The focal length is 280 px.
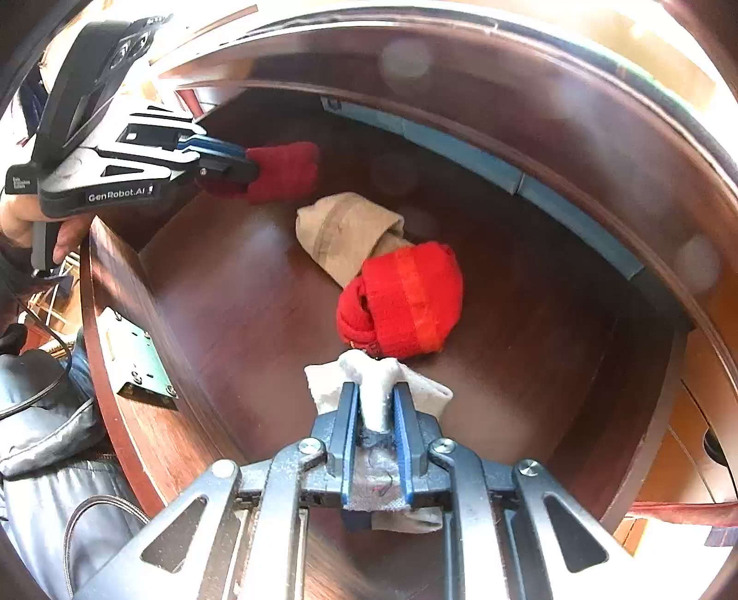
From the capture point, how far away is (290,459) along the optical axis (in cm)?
6.8

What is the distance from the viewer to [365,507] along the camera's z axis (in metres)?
0.080

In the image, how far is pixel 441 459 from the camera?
0.070m

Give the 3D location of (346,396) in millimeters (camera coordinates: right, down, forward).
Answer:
(-11, 30, 103)

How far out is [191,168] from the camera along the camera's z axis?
5.79 inches

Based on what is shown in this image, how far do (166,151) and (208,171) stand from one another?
0.040m

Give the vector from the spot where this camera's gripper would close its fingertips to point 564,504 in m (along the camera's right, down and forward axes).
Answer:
(0.045, 0.009, -0.083)

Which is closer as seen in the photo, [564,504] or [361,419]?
[564,504]

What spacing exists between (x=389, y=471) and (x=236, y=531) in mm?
52

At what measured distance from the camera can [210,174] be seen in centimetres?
16.2

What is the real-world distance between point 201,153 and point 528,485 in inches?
9.87

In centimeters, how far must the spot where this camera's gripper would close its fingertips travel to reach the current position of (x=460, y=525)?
8.5

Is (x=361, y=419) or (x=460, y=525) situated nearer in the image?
(x=460, y=525)

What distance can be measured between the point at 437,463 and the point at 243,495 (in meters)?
0.054

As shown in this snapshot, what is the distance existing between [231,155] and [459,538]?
24.8 centimetres

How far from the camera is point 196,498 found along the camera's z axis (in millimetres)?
48

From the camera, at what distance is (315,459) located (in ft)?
0.230

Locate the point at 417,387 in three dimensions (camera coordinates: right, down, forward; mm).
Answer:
(20, 32, 126)

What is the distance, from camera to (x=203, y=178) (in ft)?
0.546

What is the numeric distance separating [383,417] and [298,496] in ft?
0.159

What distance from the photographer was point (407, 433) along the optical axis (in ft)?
0.267

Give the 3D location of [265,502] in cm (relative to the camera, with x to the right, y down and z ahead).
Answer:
(-2.5, 4.2, 5.1)
